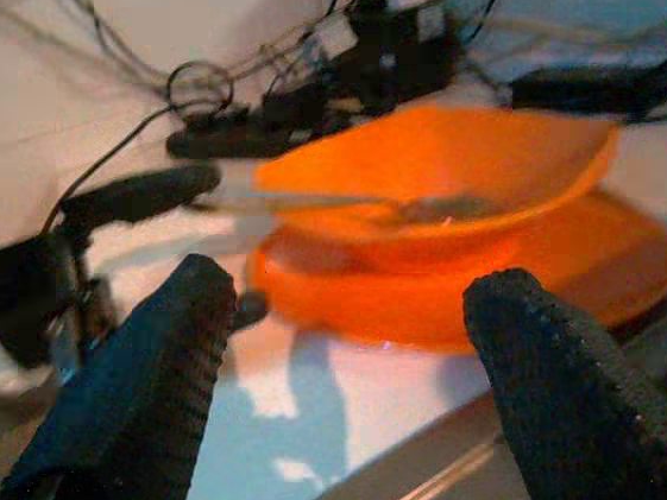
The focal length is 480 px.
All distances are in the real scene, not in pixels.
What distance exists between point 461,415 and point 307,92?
0.39 meters

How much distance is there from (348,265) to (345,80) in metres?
0.42

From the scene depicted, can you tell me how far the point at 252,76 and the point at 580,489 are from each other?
2.415 feet

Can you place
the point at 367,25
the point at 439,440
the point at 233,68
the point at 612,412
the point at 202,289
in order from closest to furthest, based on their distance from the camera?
1. the point at 612,412
2. the point at 202,289
3. the point at 439,440
4. the point at 367,25
5. the point at 233,68

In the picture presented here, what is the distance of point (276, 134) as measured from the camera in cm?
52.1

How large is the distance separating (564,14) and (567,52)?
0.04 metres

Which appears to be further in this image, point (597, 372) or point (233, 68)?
point (233, 68)

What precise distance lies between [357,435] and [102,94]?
63.4cm

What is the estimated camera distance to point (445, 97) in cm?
60.1

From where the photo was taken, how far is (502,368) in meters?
0.09

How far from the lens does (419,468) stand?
0.18 metres

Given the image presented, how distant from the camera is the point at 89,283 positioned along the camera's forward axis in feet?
0.74

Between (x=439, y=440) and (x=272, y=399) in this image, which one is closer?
(x=439, y=440)

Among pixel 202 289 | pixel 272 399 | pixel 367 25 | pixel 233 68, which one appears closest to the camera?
pixel 202 289

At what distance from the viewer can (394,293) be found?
264 millimetres

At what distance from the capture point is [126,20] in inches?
24.74

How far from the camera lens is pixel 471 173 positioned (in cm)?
32.4

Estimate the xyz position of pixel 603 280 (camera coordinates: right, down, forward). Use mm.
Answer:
(132, 15, 235)

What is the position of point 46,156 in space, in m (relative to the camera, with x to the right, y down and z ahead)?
(-0.402, -0.132, 0.654)

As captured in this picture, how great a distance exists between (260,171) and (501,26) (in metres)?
0.41

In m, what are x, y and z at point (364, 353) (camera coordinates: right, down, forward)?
(0.015, 0.052, 0.240)

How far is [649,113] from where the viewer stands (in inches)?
16.69

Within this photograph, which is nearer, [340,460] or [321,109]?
[340,460]
